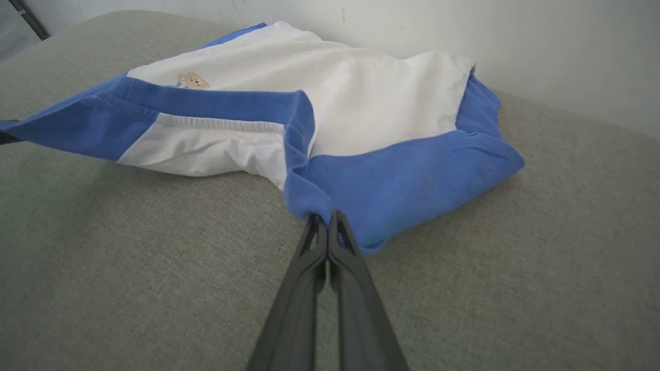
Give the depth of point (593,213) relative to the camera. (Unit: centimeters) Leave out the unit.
19

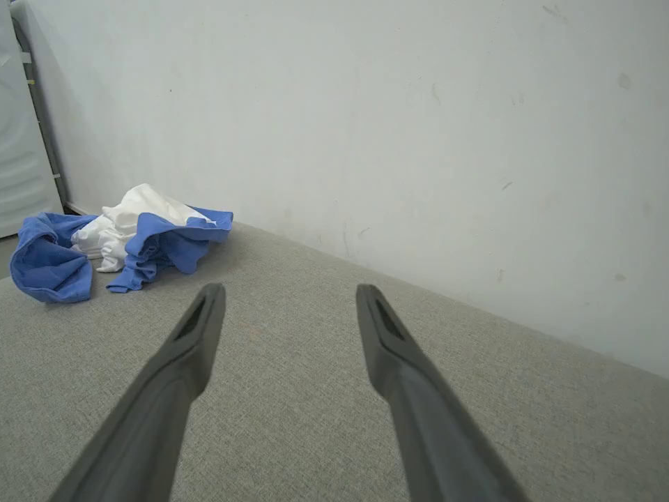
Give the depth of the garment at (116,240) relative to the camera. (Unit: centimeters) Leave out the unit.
41

